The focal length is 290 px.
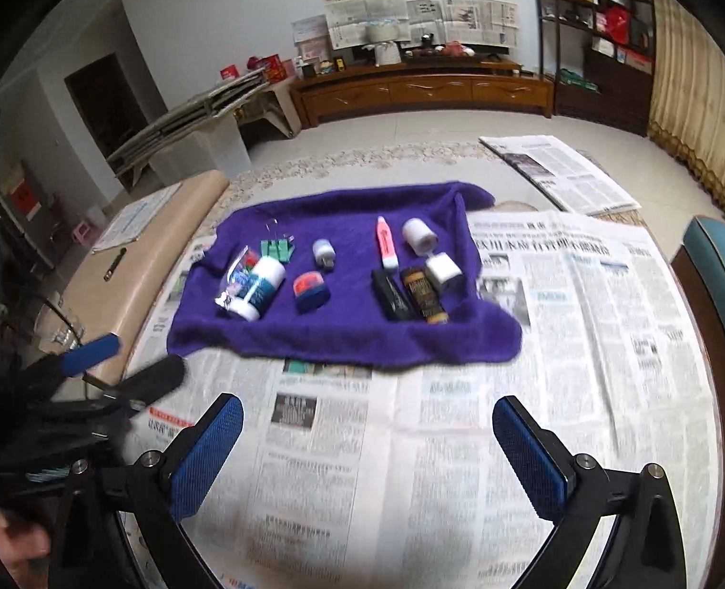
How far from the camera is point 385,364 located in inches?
9.39

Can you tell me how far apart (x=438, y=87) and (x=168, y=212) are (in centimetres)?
184.3

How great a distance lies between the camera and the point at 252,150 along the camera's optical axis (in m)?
1.903

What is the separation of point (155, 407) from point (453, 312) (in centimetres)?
34.9

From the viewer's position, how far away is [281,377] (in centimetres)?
26.4

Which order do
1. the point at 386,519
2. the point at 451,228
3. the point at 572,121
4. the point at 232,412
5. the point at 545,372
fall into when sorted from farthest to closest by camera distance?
the point at 572,121 → the point at 451,228 → the point at 545,372 → the point at 386,519 → the point at 232,412

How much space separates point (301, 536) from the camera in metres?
0.170

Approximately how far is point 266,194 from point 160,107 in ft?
10.812

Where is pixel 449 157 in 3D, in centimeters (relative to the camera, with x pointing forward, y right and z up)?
(45.5, 14.8, 23.9)

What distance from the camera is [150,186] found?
2284mm

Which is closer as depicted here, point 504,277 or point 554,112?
point 504,277

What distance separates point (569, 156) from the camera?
1.352 feet

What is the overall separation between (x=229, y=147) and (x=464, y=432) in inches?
68.19

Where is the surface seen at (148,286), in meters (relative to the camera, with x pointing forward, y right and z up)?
(0.383, -0.345, 0.018)

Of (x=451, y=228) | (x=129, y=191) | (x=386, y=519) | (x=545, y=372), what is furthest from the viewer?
(x=129, y=191)

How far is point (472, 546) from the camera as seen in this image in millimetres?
143

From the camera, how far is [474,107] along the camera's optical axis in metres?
1.621

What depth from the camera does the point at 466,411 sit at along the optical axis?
21.1 cm

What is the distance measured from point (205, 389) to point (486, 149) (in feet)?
1.869

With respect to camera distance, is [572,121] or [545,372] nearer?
[545,372]

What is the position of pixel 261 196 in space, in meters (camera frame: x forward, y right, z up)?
(0.497, -0.185, 0.181)

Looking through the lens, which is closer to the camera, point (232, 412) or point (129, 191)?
point (232, 412)

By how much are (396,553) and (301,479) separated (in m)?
0.098
